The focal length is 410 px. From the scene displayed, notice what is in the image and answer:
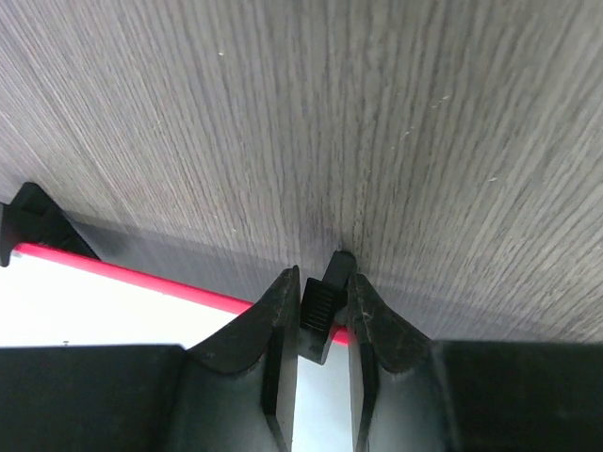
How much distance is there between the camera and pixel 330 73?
0.311 ft

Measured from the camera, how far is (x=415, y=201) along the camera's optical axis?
0.117 m

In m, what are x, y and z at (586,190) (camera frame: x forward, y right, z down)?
(0.092, 0.068, -0.008)

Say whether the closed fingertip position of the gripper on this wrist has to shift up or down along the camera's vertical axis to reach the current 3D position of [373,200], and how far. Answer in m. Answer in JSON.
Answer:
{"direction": "up", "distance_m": 0.027}

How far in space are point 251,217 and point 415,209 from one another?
0.213ft

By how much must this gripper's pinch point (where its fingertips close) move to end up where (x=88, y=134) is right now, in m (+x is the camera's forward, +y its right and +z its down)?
(0.004, -0.086, -0.052)

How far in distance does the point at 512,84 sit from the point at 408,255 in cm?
7.1

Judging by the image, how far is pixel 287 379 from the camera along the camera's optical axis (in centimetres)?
9.8

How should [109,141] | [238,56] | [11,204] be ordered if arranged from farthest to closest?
[11,204] → [109,141] → [238,56]

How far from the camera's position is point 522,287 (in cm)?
13.0

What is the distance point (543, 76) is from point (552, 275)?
69 mm

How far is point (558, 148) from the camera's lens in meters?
0.087

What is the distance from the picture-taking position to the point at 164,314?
191 millimetres

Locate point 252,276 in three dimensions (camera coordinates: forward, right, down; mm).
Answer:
(200, -24, 25)

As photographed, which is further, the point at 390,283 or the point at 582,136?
the point at 390,283

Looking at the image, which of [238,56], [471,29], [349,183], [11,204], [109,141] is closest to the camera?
[471,29]

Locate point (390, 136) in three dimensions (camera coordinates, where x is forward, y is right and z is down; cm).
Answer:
(10.2, 2.3, -2.3)

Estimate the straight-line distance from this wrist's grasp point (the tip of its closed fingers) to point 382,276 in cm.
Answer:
2.5

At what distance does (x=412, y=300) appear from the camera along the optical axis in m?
0.163

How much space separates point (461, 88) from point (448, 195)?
0.034 metres

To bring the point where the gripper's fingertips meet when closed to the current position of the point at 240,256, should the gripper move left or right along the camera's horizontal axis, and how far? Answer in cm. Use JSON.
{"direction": "left", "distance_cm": 3.5}

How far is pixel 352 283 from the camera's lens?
0.398ft

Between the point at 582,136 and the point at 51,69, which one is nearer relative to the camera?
the point at 582,136

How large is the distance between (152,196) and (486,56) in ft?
0.454

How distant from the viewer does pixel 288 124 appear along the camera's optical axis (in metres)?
0.112
